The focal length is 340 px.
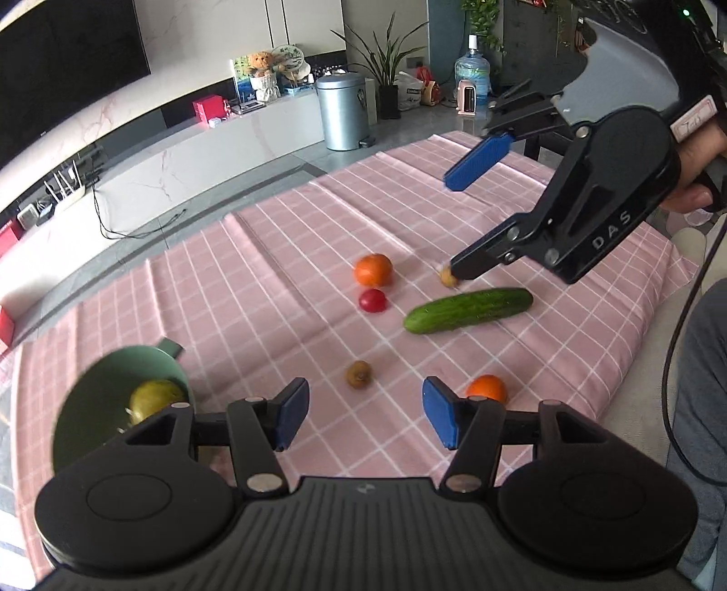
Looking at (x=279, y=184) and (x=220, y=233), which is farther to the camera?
(x=279, y=184)

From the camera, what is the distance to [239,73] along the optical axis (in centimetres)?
142.9

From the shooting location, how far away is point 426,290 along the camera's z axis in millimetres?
417

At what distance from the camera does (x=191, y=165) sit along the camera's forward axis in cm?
140.1

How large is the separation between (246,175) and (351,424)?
1.604 metres

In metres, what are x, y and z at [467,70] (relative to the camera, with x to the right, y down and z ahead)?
(0.743, -1.704, 1.980)

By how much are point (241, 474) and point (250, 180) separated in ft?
5.565

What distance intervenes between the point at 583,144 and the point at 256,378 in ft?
1.159

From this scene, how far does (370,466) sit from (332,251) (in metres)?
0.303

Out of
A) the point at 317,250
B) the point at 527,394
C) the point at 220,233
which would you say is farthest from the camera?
the point at 220,233

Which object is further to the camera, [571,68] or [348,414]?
[348,414]

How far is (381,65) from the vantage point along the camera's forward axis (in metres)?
1.755

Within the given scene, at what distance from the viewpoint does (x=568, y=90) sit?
121mm

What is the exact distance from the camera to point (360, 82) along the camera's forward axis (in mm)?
1428

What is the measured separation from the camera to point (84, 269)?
1.238 m

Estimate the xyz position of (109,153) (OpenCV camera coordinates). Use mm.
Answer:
(-1330, -778, 1262)

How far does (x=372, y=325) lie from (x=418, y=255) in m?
0.131

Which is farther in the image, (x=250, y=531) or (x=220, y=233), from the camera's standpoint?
(x=220, y=233)

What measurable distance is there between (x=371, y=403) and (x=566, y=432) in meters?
0.261

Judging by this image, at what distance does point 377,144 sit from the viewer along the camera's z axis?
170.0cm

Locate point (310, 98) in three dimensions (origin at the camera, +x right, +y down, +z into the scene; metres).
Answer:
(-0.295, -1.096, 1.567)

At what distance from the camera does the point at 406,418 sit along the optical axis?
1.023 feet

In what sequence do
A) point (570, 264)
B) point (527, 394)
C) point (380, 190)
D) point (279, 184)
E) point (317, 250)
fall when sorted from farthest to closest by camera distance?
point (279, 184) > point (380, 190) > point (317, 250) > point (527, 394) > point (570, 264)
